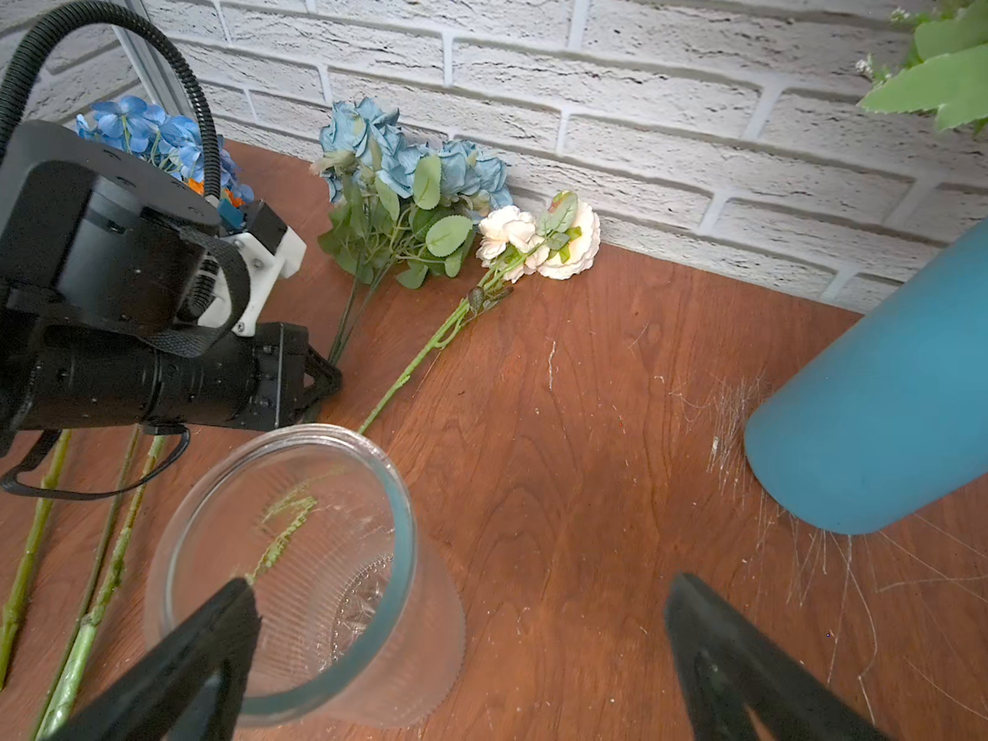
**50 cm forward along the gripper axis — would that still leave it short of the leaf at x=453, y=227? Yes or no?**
No

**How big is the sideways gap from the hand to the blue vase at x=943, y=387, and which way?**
Right by 23.6 cm

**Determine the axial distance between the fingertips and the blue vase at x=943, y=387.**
11.0 cm

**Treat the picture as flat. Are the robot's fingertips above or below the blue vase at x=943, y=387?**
Below

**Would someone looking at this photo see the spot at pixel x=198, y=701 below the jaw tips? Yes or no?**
Yes

